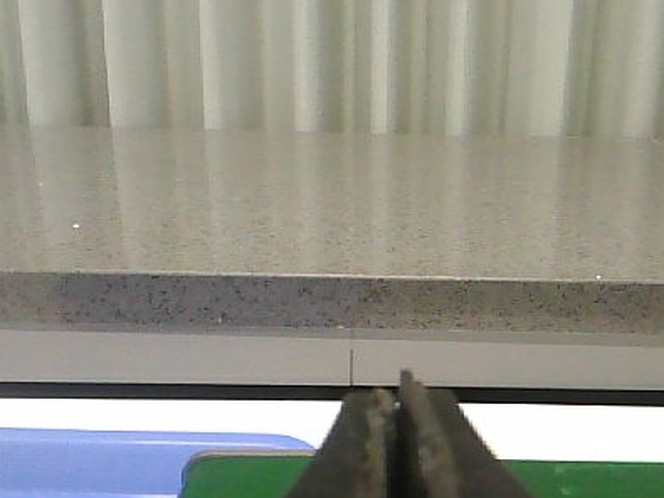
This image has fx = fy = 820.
**Quick one: depth of the point at (436, 68)? Give it in m. Format: JSON**
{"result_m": 1.054}

**Tell me: the point at (496, 497) or the point at (424, 325), which is nearer the camera? Format: JSON**
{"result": "point at (496, 497)"}

**Is the distance from the camera to the point at (558, 26) greater than the distance to the point at (231, 466)? Format: JSON**
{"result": true}

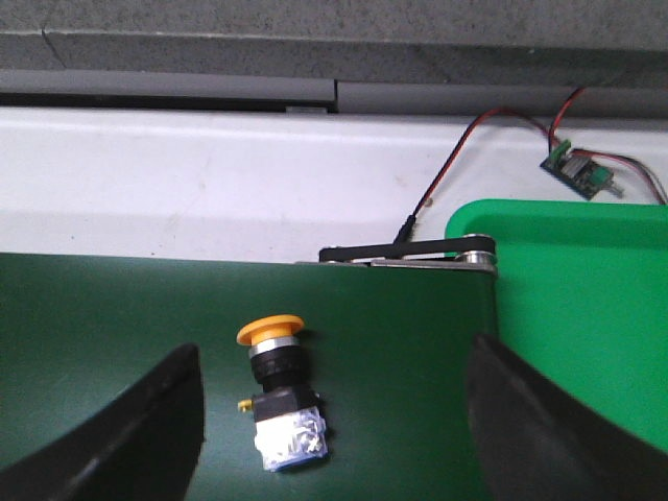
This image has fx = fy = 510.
**Quick one: depth of the small circuit board at (571, 169)? Give it in m. Format: JSON**
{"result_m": 0.426}

**Tell me: the point at (458, 99) or the green tray at (585, 313), which is nearer the camera? Format: JSON**
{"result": "green tray at (585, 313)"}

**Is the distance from the camera to the point at (148, 351) greater than the distance to the point at (48, 238)? Format: JSON**
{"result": false}

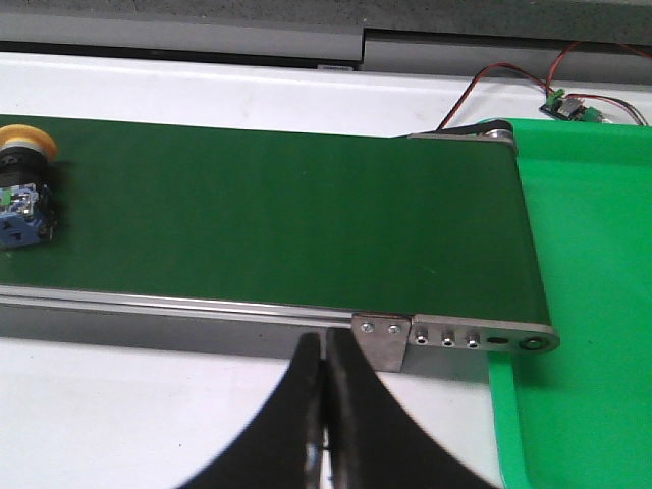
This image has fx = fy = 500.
**Quick one: depth of the point at (531, 83)? Give it in m. Format: JSON**
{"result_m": 0.530}

**Tell me: the small circuit board at (566, 101) or the green tray at (587, 305), which is nearer the camera? Format: JSON**
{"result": "green tray"}

**Is the distance from the camera to the point at (145, 352) greater than the distance to the point at (77, 466)? Format: JSON**
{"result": true}

